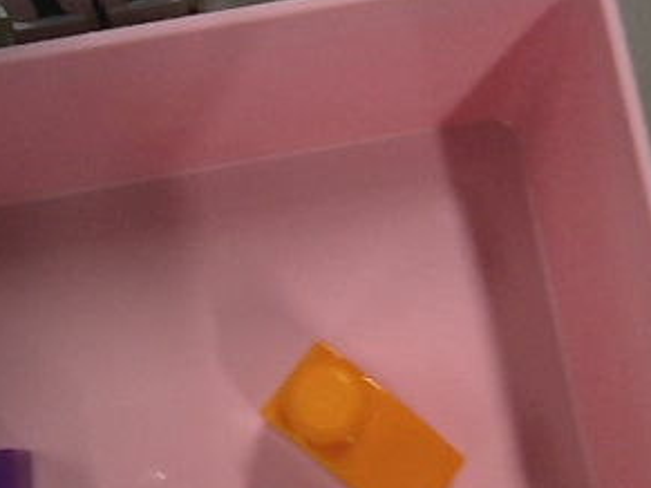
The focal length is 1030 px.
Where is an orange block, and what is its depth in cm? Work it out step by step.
Location: (343, 421)
Endpoints: (335, 473), (395, 398)
Apparent size = sqrt((395 - 335)^2 + (473 - 398)^2) = 96 px
Actual size ≈ 3.0 cm
Depth = focal length * actual size / apparent size = 1030 * 3.0 / 96 = 32.2 cm
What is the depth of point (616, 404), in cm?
33.0
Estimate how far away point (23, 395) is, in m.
0.368
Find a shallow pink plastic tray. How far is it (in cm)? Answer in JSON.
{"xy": [70, 249], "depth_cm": 37.9}
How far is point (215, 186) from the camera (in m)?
0.384
